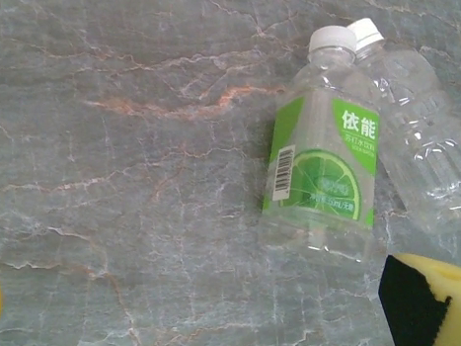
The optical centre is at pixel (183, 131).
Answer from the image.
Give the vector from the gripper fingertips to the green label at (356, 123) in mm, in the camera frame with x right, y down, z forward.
106, -40, 145
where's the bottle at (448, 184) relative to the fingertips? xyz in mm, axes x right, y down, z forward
168, -1, 151
